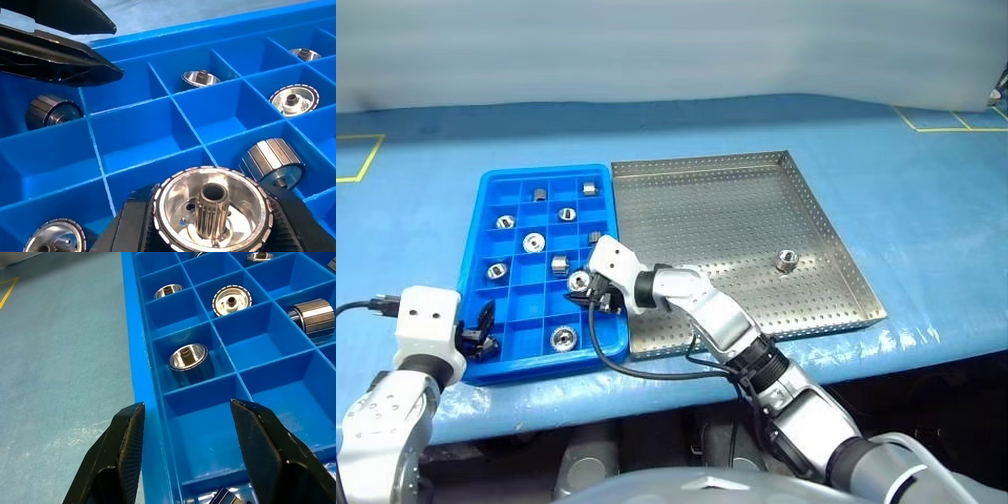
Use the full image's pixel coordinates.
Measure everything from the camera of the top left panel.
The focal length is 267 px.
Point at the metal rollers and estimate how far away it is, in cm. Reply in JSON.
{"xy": [213, 226], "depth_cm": 7.8}
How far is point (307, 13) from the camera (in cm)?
21.0
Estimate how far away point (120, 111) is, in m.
0.162
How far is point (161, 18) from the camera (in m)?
0.369
